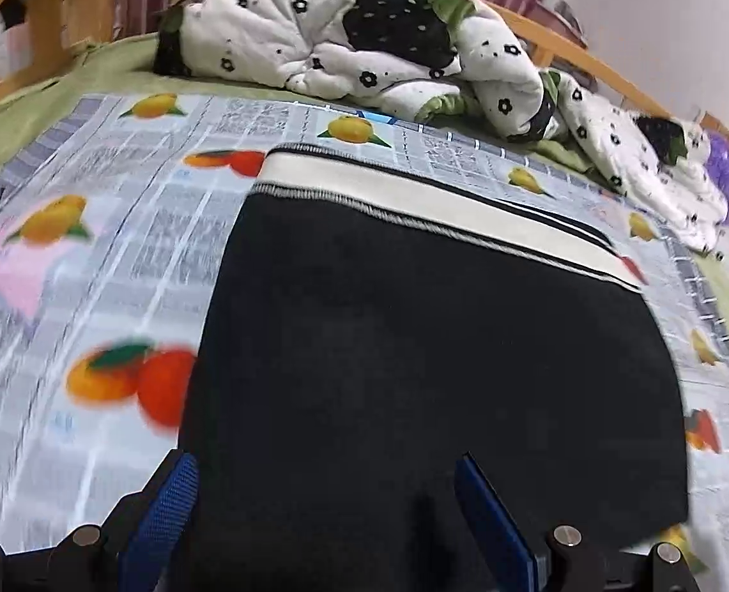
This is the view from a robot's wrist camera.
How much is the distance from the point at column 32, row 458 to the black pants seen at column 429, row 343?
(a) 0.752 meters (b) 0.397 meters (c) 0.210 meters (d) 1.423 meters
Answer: c
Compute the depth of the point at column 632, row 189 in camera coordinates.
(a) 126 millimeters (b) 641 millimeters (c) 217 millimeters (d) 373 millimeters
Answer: b
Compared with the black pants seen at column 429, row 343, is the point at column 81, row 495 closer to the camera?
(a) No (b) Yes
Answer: b
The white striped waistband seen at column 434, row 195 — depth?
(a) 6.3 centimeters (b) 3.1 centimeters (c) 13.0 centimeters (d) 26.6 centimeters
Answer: d
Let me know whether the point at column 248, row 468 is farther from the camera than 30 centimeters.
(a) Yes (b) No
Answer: b
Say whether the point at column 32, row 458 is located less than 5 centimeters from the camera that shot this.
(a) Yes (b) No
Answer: b
